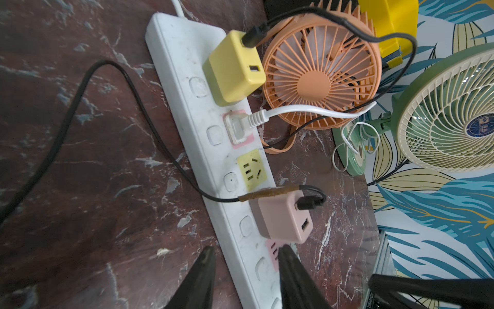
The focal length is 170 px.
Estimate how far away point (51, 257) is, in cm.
9.9
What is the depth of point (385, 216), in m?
0.623
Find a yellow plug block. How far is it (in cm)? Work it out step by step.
Pixel: (232, 67)
Endpoints: (206, 77), (259, 57)
Span in the image = √((259 − 206)² + (77 − 57)²) = 57 px
True span ≈ 5.0 cm
Depth = focal length × true span ÷ span in the image = 170 × 5.0 ÷ 57 = 14.9 cm
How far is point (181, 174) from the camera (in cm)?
16.0
